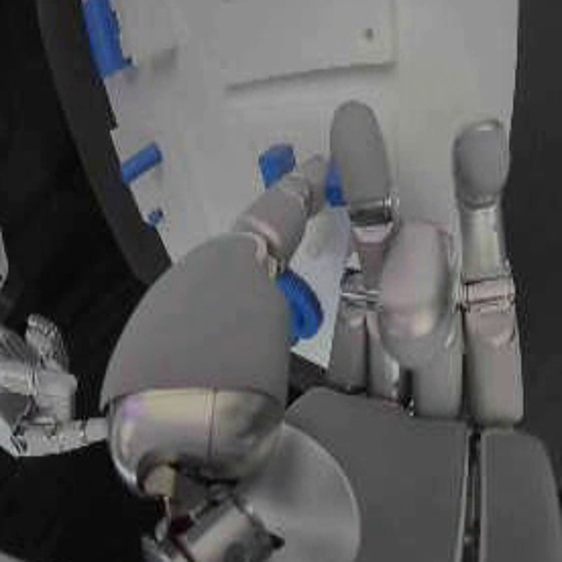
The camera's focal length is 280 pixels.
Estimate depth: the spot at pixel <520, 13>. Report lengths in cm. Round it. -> 6cm.
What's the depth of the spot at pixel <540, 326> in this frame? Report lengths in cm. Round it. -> 12cm.
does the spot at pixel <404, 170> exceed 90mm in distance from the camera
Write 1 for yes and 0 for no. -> 1
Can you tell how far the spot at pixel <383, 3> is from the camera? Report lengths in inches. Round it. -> 3in.
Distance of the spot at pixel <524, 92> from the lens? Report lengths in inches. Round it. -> 3in.
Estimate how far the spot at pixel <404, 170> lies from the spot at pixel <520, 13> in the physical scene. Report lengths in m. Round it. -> 0.08m.
